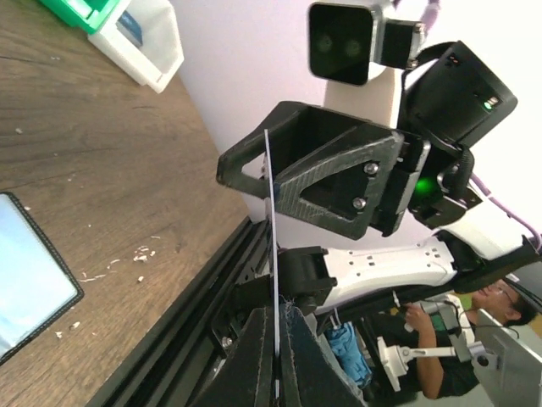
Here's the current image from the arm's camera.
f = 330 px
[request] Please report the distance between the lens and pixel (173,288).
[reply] 40.0 centimeters.
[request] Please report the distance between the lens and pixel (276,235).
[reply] 81.4 centimeters.
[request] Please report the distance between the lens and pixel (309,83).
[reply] 69.9 centimeters.
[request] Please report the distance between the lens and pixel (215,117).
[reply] 75.0 centimeters.
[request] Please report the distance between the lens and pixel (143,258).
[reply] 37.5 centimeters.
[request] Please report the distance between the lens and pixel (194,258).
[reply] 46.9 centimeters.
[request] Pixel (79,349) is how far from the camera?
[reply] 26.4 centimeters.
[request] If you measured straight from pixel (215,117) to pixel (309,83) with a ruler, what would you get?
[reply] Looks like 22.1 centimeters.
